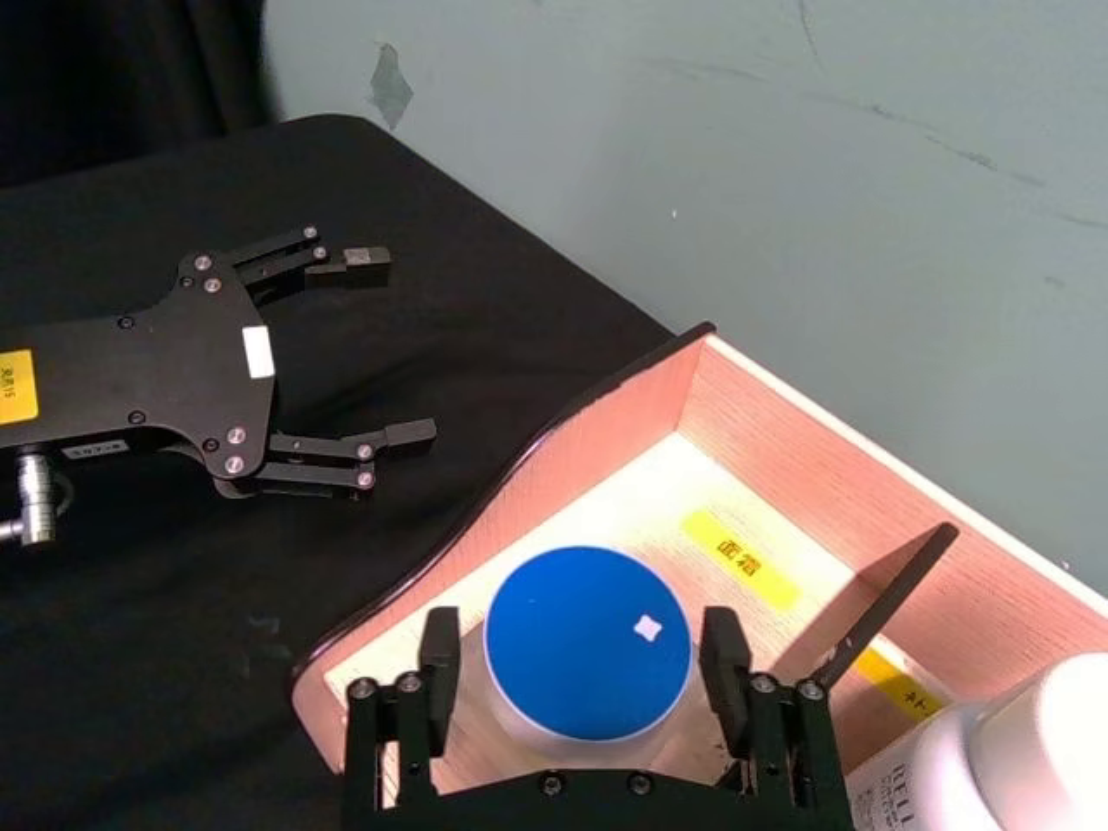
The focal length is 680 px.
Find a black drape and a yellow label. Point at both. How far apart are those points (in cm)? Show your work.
Black drape: pixel (106, 78), depth ≈ 73.4 cm
Yellow label: pixel (736, 554), depth ≈ 25.9 cm
Offset across the image ≈ 69.4 cm
Depth offset = 73.4 - 25.9 = 47.5 cm
Straight-line distance = √(offset across the image² + depth offset²) = √(69.4² + 47.5²) = 84.1 cm
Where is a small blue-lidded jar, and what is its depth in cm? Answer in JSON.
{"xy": [586, 631], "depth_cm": 15.6}
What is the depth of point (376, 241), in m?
0.533
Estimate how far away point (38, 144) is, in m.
0.736
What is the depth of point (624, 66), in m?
0.419
